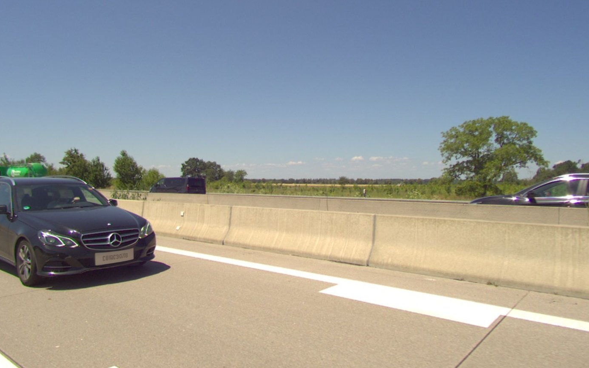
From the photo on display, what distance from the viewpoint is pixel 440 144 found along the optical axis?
58432 mm

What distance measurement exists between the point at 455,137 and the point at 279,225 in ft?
179

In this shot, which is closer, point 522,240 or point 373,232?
point 522,240

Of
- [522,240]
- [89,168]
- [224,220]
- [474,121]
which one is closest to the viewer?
[522,240]

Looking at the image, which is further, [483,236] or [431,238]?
[431,238]

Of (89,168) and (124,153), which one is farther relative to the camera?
(89,168)

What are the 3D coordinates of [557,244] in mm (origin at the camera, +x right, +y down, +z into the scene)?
(3336, 748, 5628)

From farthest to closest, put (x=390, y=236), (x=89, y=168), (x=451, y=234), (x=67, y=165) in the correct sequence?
(x=67, y=165), (x=89, y=168), (x=390, y=236), (x=451, y=234)

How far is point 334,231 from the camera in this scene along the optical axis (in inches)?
301

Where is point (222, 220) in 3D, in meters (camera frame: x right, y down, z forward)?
(-1.60, 0.80, 9.42)

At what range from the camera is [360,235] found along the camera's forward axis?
24.2 ft

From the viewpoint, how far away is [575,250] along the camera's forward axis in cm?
549

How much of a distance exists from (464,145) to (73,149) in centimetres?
6451

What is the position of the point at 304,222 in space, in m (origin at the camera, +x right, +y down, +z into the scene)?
(0.18, 0.71, 8.09)

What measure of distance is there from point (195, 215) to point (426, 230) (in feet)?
18.2

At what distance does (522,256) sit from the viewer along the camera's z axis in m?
5.77

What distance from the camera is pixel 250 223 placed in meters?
8.91

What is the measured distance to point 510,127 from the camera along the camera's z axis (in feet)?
176

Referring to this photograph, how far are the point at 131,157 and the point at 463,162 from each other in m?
45.3

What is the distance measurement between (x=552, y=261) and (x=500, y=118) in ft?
181

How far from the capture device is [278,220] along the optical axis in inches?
335

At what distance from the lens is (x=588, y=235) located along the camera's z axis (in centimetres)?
545

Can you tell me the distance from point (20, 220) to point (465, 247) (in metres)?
7.85
